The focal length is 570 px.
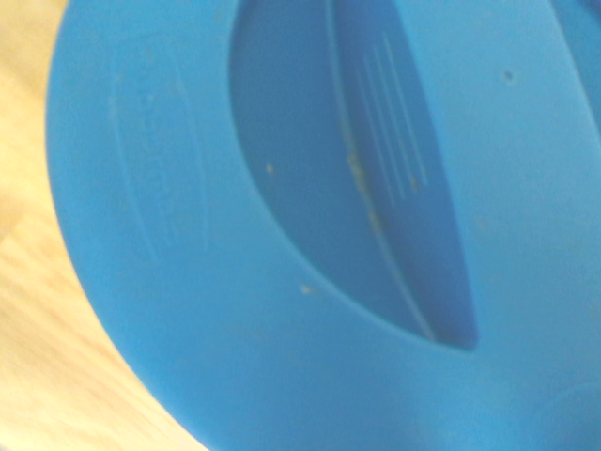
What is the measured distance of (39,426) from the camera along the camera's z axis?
0.418 metres

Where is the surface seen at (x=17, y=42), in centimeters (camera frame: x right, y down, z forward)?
(-17.7, -11.1, 35.8)

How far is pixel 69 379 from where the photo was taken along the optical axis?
41.7 cm

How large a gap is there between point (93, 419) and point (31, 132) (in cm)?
21.5

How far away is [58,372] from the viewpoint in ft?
1.357

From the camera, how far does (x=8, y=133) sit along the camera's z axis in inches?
14.54

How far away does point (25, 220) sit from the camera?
38.4cm

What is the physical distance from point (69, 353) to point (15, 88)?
0.611 ft

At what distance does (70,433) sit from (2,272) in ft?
0.434

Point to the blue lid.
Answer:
[283,235]

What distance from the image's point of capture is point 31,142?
0.375 metres

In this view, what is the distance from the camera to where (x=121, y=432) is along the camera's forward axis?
439 millimetres

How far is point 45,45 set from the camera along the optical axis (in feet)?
1.195

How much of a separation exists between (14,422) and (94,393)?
5.7cm

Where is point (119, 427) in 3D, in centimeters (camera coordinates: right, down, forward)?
(-13.9, 15.8, 43.8)
